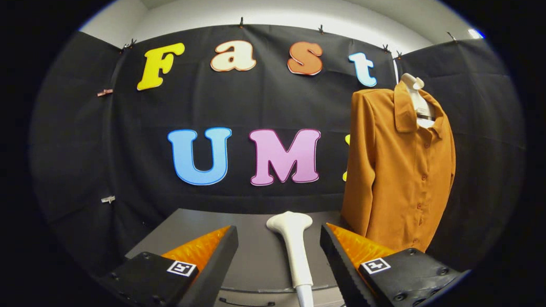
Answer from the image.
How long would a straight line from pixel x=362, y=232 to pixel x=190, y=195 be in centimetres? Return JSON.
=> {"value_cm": 77.8}
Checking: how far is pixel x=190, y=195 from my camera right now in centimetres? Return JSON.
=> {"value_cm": 77.6}
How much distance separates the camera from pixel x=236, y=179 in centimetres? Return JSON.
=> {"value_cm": 80.4}
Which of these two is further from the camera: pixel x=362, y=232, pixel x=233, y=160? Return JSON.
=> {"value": "pixel x=233, y=160"}
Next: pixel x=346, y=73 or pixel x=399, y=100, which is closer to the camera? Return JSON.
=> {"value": "pixel x=399, y=100"}
